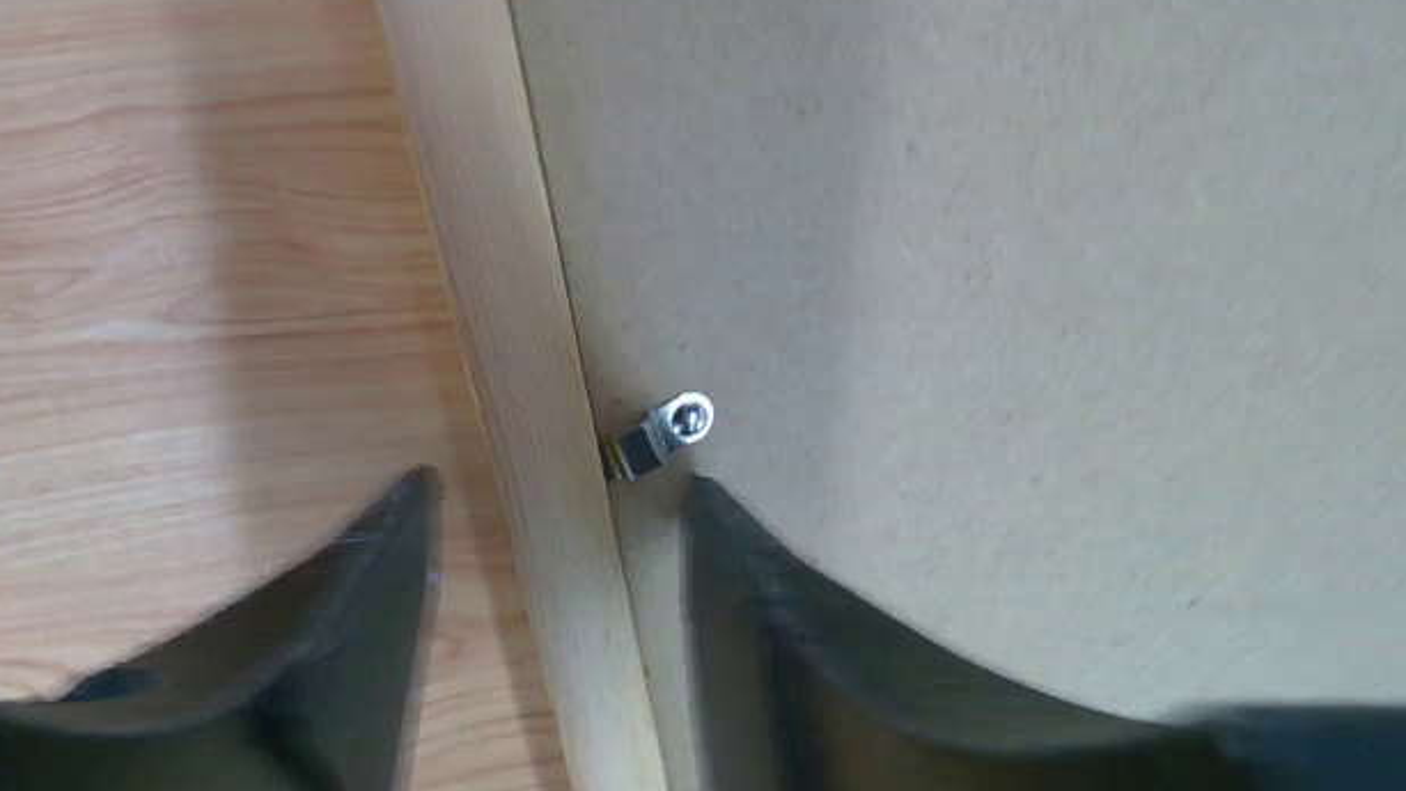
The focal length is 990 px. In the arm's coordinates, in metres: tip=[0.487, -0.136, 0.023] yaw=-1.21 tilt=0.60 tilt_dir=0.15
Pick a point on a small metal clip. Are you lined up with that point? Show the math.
Small metal clip: pixel (673, 427)
Going straight down, the gripper lands at: (556, 496)
Error right in the image ≈ 0.017 m
Error up in the image ≈ 0.009 m
Image right, in the arm's axes = (cos(yaw), sin(yaw)) = (cos(-1.21), sin(-1.21)) = (0.353, -0.936)
Image up, in the arm's axes = (-sin(yaw), cos(yaw)) = (0.936, 0.353)
Move = error right × image right + error up × image up = 0.017 × (0.353, -0.936) + 0.009 × (0.936, 0.353) = (0.014, -0.013) m
New position = tip + move = (0.487, -0.136) + (0.014, -0.013) = (0.501, -0.149) m
Length of the move = √(0.014² + (-0.013)²) = 0.019 m
Lined up (within 0.02 m)? 0.019 < 0.02, so yes
